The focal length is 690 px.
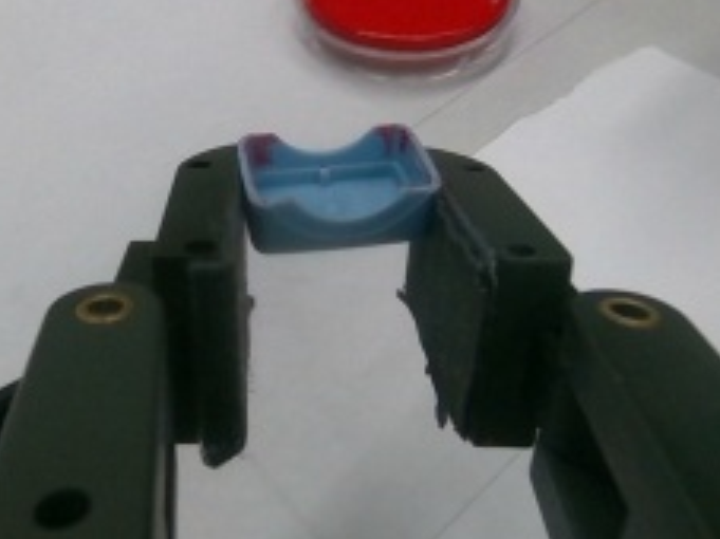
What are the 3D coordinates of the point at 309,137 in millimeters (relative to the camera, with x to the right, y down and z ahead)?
(-17, -43, 224)

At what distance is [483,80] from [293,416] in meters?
0.140

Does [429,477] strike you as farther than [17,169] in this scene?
No

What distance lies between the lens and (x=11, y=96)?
0.232 meters

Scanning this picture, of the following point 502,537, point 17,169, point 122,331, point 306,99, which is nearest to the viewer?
point 122,331

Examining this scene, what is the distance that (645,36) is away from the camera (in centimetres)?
26.0

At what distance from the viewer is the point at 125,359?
0.205ft

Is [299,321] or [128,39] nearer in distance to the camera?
[299,321]

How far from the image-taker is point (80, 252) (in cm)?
19.3

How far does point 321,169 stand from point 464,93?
0.163m

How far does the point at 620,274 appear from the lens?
7.71 inches

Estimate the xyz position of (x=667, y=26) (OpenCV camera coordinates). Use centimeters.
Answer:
(11.1, -8.8, 26.4)

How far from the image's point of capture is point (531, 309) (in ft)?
0.235

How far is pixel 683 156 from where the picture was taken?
0.734ft

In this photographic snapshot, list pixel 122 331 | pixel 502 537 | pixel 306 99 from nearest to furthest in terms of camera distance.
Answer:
pixel 122 331
pixel 502 537
pixel 306 99

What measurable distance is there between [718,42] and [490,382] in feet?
0.769

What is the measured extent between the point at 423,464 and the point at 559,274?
0.331ft

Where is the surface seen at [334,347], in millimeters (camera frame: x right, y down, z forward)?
(-7, 20, 179)

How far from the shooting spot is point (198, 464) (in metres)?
0.158

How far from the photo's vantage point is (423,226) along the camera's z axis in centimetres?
8.9

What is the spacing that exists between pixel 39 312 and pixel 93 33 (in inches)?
5.01

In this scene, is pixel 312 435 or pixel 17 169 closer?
pixel 312 435

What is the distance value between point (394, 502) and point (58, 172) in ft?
0.473
